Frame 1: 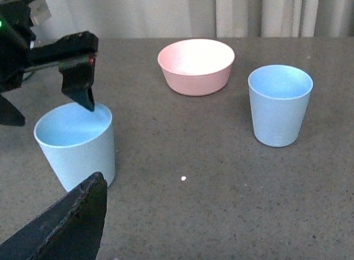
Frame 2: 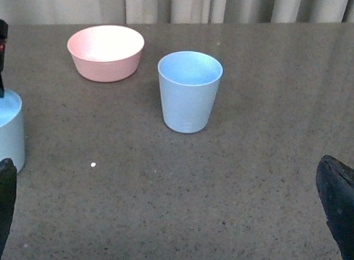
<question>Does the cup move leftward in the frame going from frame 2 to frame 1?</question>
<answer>no</answer>
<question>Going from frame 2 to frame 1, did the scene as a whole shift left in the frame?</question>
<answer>no</answer>
